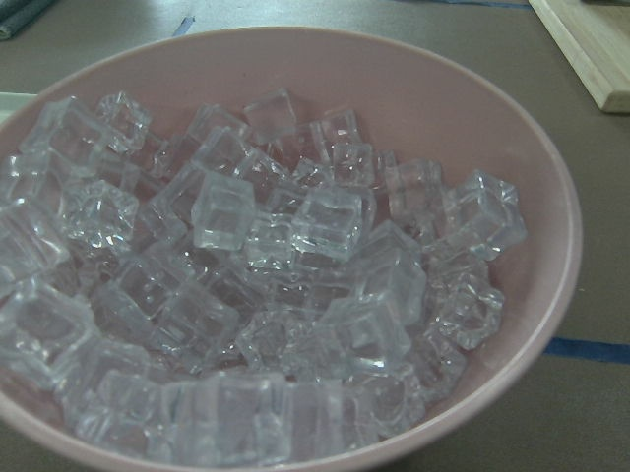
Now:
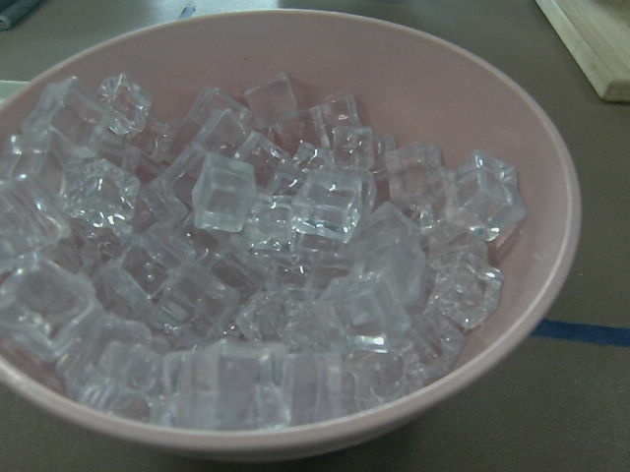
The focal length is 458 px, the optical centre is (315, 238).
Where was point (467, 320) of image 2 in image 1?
[467, 341]
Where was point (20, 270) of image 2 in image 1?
[18, 296]
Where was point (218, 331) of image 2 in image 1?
[216, 353]
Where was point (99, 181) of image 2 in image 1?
[98, 202]
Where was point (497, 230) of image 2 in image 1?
[498, 250]
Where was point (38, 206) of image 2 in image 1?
[36, 230]
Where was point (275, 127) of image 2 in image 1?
[274, 142]
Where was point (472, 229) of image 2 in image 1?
[472, 249]
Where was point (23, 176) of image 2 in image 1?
[21, 200]
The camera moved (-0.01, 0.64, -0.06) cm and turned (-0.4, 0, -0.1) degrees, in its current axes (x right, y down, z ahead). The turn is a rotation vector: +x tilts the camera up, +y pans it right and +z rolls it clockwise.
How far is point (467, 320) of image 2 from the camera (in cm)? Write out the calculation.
Same point in image 1: (467, 341)
Lens distortion: small
Without the rotation = (467, 341) rotated by (0.4, 0, 0.1) degrees = (467, 338)
Shift in y = 338 - 320 = 18 px
Pixels from centre = 338 - 238 = 100 px
Depth = (focal length × move down - pixels from centre × move ahead) / shift = (458 × 0.64 - 100 × (-0.06)) / 18 = (293.12 - (-6)) / 18 = 299.12 / 18 = 16.6 cm
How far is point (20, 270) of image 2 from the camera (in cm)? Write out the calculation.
Same point in image 1: (18, 296)
Lens distortion: small
Without the rotation = (18, 296) rotated by (0.4, 0, 0.1) degrees = (18, 292)
Shift in y = 292 - 270 = 22 px
Pixels from centre = 292 - 238 = 54 px
Depth = (focal length × move down - pixels from centre × move ahead) / shift = (458 × 0.64 - 54 × (-0.06)) / 22 = (293.12 - (-3.24)) / 22 = 296.36 / 22 = 13.5 cm
